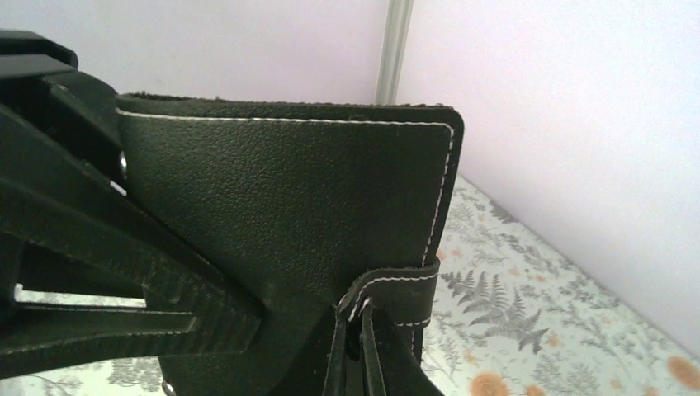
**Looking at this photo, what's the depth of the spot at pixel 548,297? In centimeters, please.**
~51.0 cm

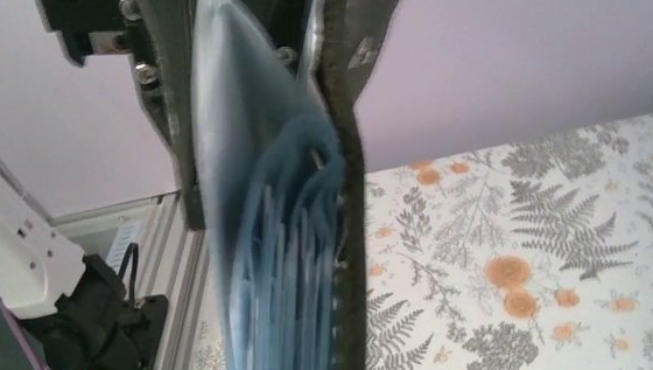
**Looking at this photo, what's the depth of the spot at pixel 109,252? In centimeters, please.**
~67.6 cm

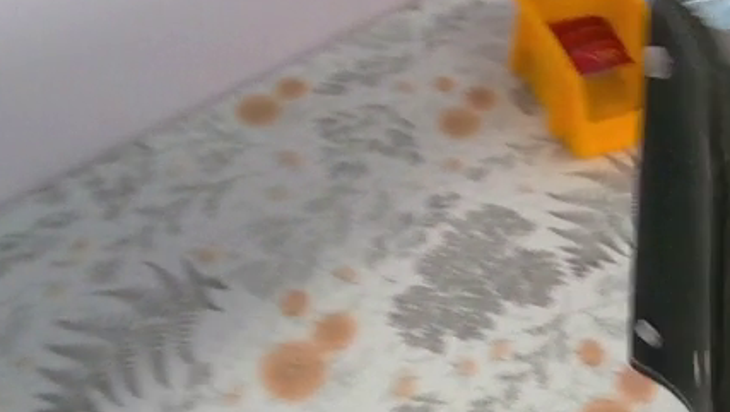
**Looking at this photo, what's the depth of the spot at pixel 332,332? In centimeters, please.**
~53.9 cm

